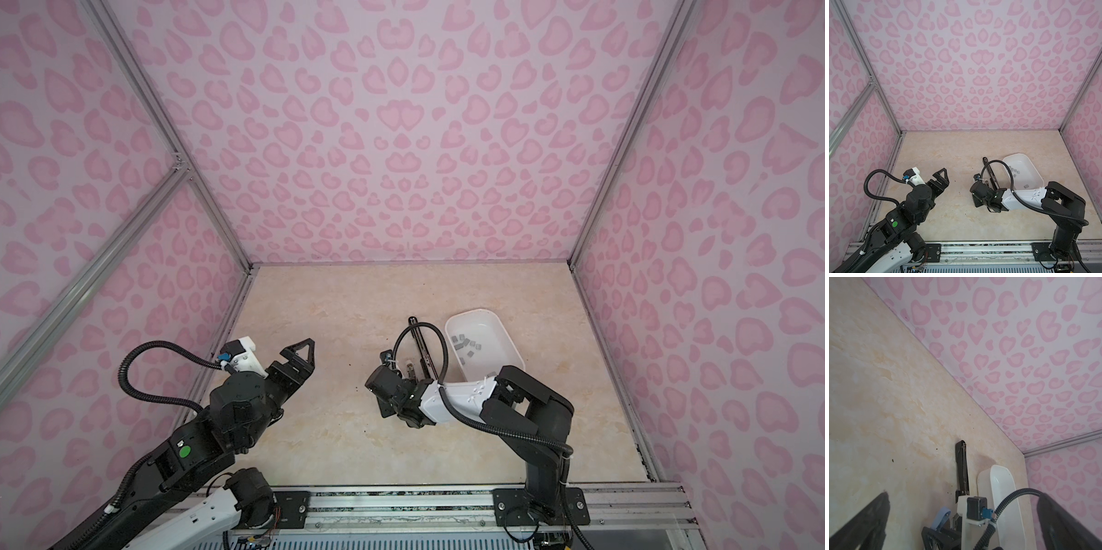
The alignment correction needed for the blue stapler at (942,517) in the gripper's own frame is 3.8 centimeters to the left and 24.3 centimeters down.
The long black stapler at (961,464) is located 37.8 centimeters from the end effector's fingertips.
